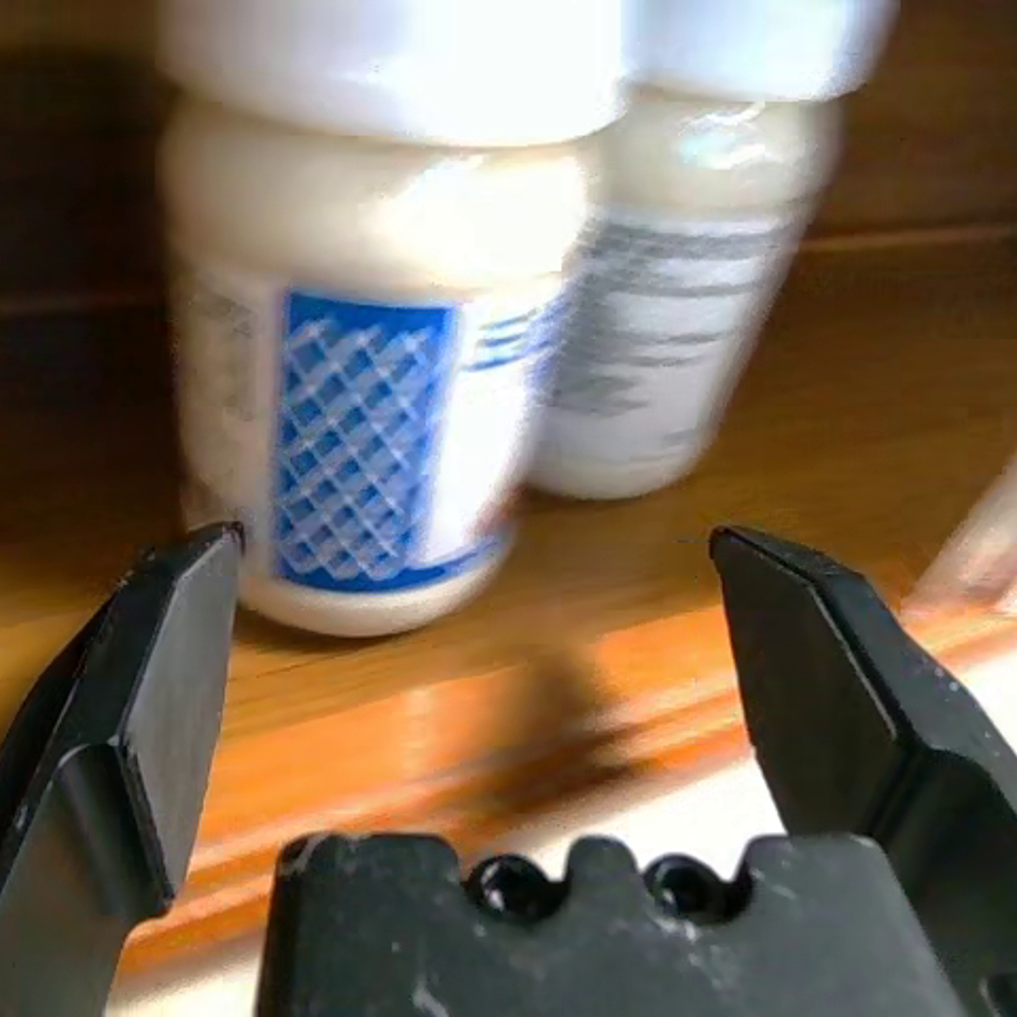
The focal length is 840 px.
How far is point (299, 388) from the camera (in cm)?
11.1
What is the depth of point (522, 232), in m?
0.102
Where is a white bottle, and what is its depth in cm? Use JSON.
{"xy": [380, 181], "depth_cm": 9.7}
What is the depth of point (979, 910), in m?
0.067
